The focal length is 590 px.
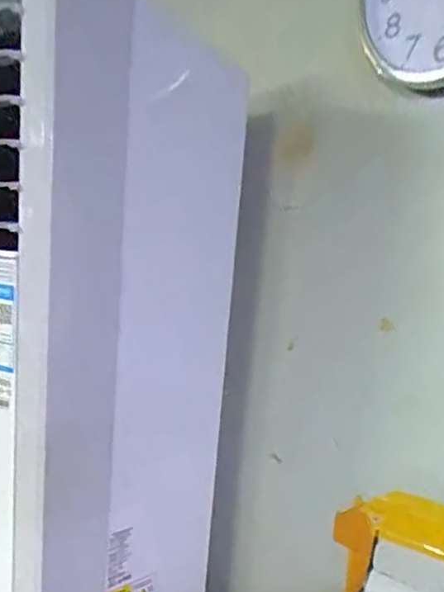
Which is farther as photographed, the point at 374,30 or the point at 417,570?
the point at 374,30

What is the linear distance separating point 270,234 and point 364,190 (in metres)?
0.185

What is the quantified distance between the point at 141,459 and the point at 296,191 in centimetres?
64.7

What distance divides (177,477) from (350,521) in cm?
48.0

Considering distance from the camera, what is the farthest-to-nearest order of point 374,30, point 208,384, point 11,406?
point 208,384 → point 374,30 → point 11,406

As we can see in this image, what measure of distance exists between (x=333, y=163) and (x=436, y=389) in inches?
15.86

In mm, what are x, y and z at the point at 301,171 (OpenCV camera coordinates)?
(138, -197, 1056)

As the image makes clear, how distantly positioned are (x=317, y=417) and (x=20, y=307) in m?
0.538

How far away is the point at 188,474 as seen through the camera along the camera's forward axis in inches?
50.31

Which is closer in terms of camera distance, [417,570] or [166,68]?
[417,570]

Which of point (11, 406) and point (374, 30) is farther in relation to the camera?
point (374, 30)

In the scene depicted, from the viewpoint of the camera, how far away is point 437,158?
0.939 meters

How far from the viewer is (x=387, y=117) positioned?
97.2 centimetres

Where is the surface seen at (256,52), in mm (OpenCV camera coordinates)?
(68, -396, 1129)

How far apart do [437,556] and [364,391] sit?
0.999 ft

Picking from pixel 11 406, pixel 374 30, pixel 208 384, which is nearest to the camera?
pixel 11 406

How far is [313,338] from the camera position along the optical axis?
1.115 m

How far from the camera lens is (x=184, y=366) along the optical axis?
120.6 centimetres

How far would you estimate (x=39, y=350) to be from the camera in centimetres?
82.3

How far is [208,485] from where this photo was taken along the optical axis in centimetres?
127.3

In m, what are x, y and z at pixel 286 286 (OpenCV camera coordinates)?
(0.123, -0.009, 1.126)

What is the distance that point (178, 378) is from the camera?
3.982 ft

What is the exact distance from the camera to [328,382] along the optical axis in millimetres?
1071
